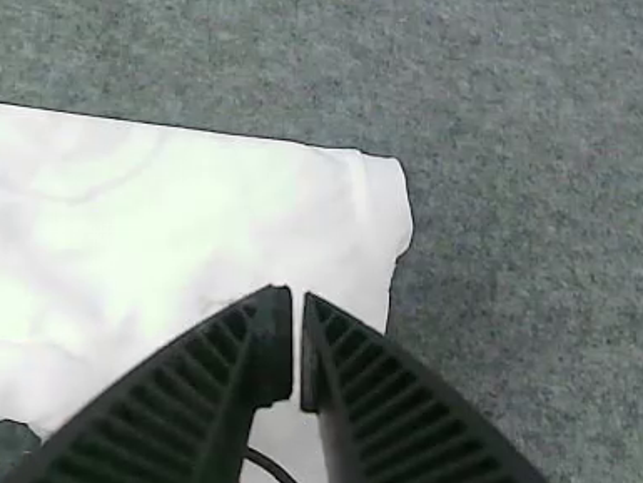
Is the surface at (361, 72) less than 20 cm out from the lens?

No.

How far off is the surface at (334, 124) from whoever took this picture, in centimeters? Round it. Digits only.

40

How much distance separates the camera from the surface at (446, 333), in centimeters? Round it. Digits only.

38

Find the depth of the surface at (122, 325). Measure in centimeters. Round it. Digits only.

34

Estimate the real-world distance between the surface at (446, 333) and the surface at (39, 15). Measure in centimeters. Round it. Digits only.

26

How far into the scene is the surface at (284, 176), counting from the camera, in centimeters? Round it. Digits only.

38

